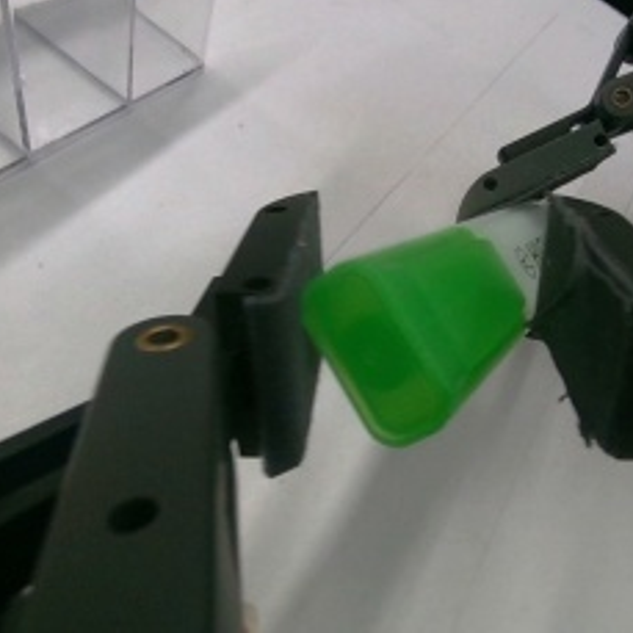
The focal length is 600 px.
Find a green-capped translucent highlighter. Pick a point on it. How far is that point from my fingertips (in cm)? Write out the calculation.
Where the fingertips would meet: at (419, 275), depth ≈ 10.8 cm
Green-capped translucent highlighter: at (418, 310), depth ≈ 8.6 cm
Ahead = object depth - fingertip depth = 8.6 - 10.8 = -2.2 cm
Right of the fingertips ≈ -0.1 cm
Down from the fingertips ≈ 0.6 cm
Straight-line distance = sqrt(ahead^2 + right^2 + down^2) = sqrt((-2.2)^2 + (-0.1)^2 + 0.6^2) = 2.3 cm
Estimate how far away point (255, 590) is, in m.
0.15
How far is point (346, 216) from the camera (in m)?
0.23
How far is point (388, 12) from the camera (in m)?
0.31
